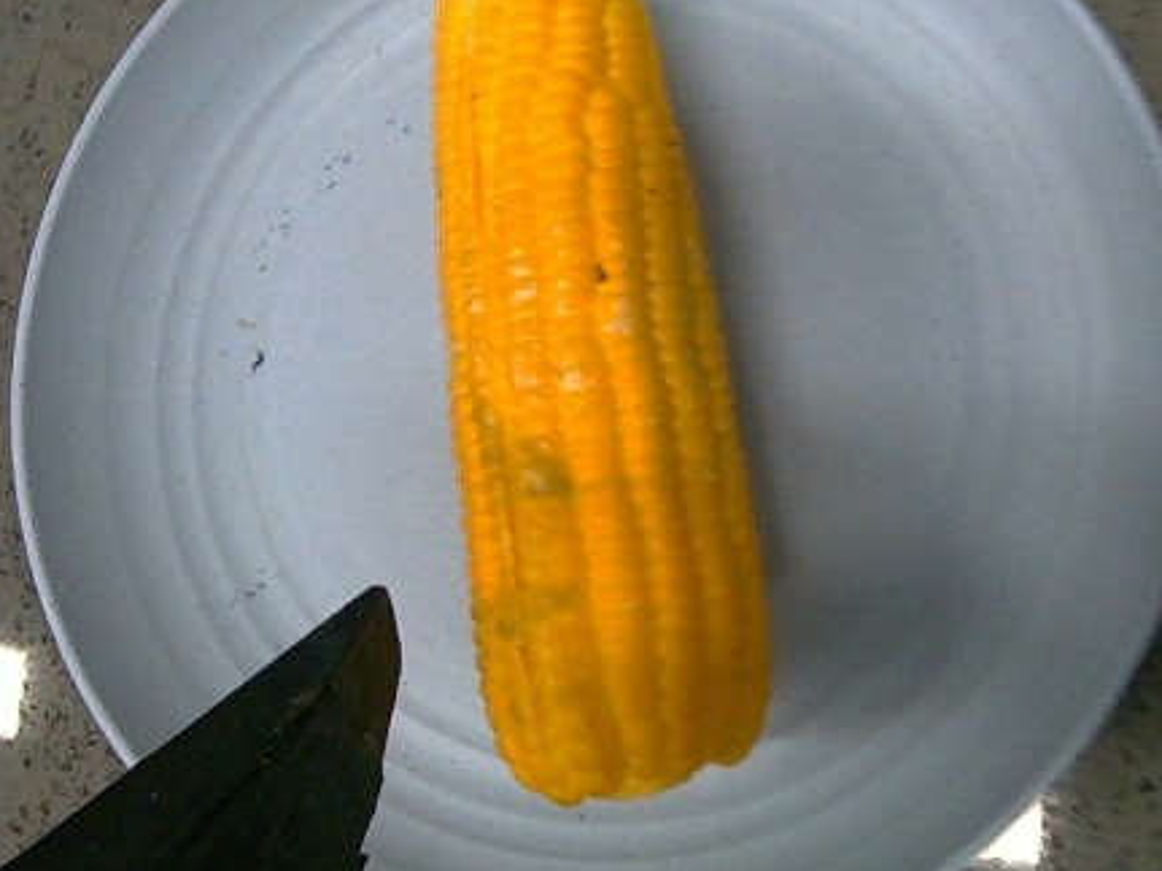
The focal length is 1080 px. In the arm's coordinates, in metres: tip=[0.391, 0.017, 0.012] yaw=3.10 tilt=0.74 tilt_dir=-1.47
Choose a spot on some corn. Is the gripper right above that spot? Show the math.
Corn: pixel (607, 516)
Where the gripper would land: (838, 605)
Gap right in the picture ≈ -0.035 m
Gap up in the picture ≈ 0.014 m
Picture right, in the arm's axes = (cos(yaw), sin(yaw)) = (cos(3.10), sin(3.10)) = (-0.999, 0.042)
Picture up, in the arm's axes = (-sin(yaw), cos(yaw)) = (-0.042, -0.999)
Move = gap right × picture right + gap up × picture up = -0.035 × (-0.999, 0.042) + 0.014 × (-0.042, -0.999) = (0.034, -0.015) m
Target = tip + move = (0.391, 0.017) + (0.034, -0.015) = (0.425, 0.002) m
Length of the move = √(0.034² + (-0.015)²) = 0.037 m
Lined up (within 0.02 m)? 0.037 ≥ 0.02, so no
